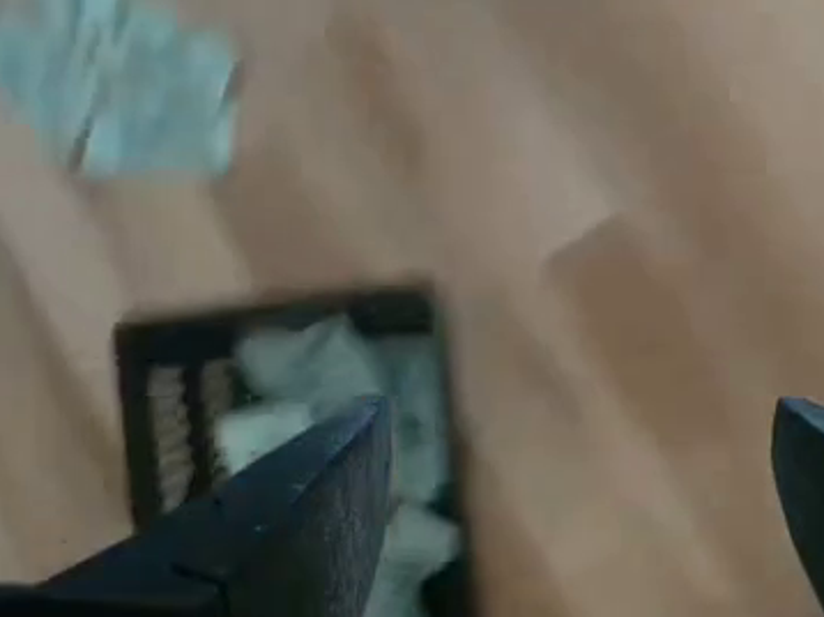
Question: How much left-right adjustment before the fingers are lined up with the black gridded tray at [182, 387]?
(A) 15.0 centimeters left (B) 15.0 centimeters right
Answer: (A) 15.0 centimeters left

Question: The black gridded tray at [182, 387]: how far in front of the fingers, along the direction the hand points?
(A) 85.7 centimeters (B) 17.7 centimeters (C) 39.0 centimeters (D) 8.1 centimeters
Answer: (B) 17.7 centimeters

